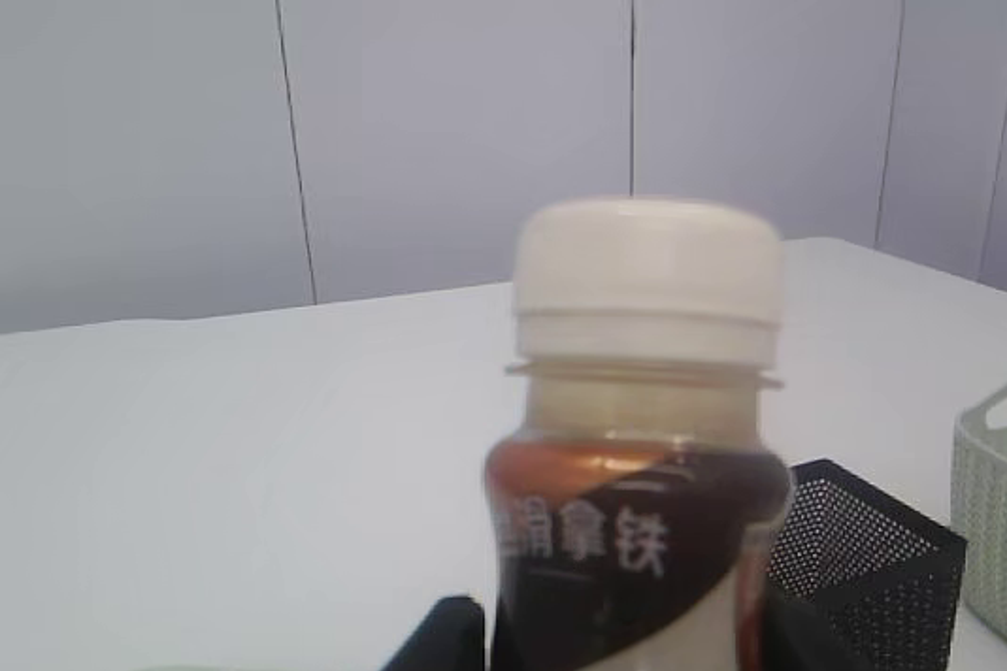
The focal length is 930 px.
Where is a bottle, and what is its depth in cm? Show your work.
Pixel: (638, 490)
Endpoints: (498, 549), (768, 555)
Apparent span = sqrt((768 - 498)**2 + (555 - 549)**2) = 270 px
True span ~ 2.9 cm
Distance = focal length * true span / apparent span = 930 * 2.9 / 270 = 10.0 cm
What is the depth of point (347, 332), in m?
0.84
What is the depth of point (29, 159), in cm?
81.1
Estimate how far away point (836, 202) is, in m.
1.19
